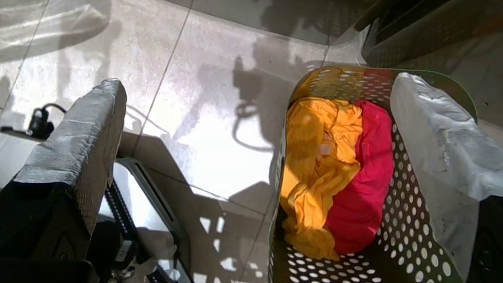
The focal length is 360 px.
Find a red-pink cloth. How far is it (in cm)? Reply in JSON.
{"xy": [365, 189], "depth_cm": 69.6}
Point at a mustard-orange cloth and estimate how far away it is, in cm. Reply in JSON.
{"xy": [316, 166], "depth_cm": 72.4}
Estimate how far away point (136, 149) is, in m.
0.83
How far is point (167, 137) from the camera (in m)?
0.83
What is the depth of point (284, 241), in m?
0.74
